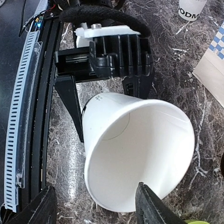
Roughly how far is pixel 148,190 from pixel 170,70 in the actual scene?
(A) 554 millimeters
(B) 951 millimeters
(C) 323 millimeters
C
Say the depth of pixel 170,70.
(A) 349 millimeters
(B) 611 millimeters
A
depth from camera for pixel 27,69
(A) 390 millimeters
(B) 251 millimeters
A
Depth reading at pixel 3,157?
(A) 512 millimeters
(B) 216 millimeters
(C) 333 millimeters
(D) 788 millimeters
C
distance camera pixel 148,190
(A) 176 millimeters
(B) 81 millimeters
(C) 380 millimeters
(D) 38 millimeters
B
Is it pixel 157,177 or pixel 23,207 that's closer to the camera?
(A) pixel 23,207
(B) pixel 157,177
B
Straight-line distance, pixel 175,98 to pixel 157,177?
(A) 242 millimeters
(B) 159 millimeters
A
